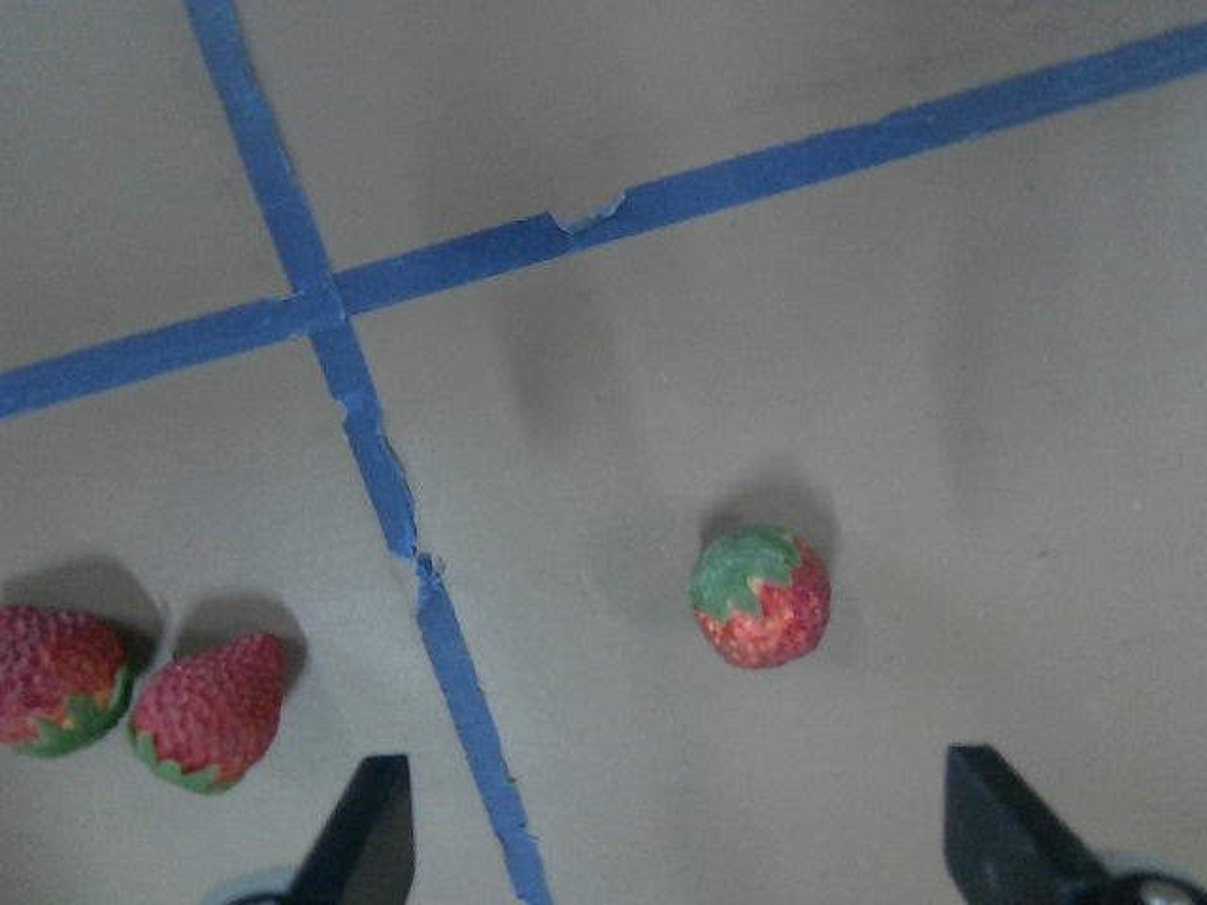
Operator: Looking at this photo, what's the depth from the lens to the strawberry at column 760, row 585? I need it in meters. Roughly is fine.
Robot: Roughly 0.19 meters
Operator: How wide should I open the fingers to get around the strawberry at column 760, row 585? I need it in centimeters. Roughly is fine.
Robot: Roughly 3 centimeters
